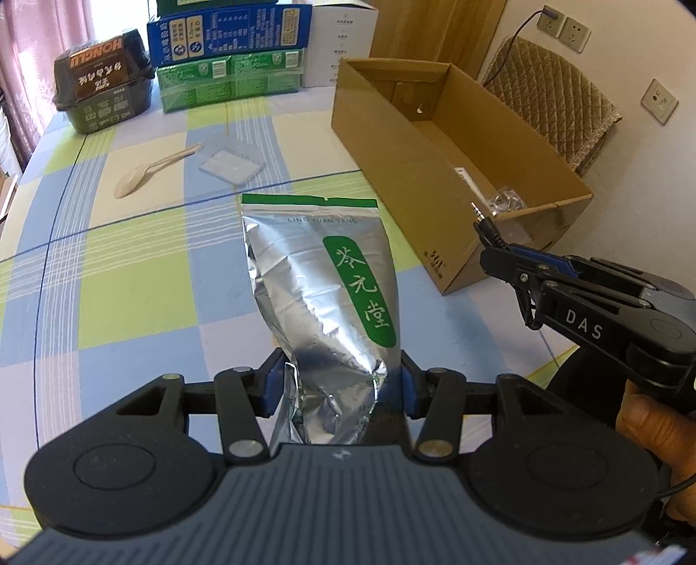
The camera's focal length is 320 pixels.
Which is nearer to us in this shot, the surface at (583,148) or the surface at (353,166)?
the surface at (353,166)
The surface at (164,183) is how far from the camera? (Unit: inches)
around 15.1 in
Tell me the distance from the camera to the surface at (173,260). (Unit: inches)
around 12.8 in
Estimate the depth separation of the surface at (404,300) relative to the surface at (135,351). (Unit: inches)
around 2.9 in
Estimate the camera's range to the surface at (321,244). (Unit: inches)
around 5.3 in
